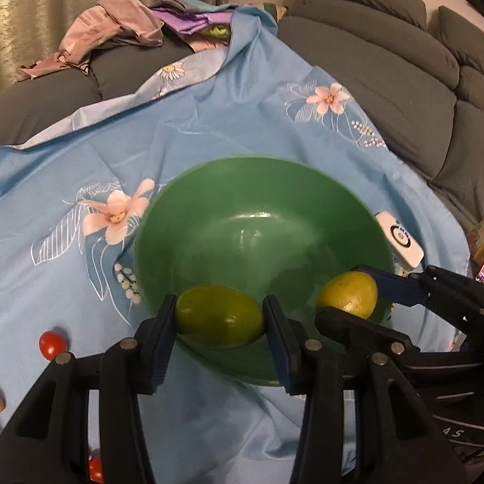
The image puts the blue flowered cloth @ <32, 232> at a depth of 0.237 m.
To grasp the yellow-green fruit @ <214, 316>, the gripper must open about 0.041 m.
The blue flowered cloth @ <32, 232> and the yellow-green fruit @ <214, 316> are 0.304 m apart.
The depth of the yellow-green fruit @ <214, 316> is 0.097 m.
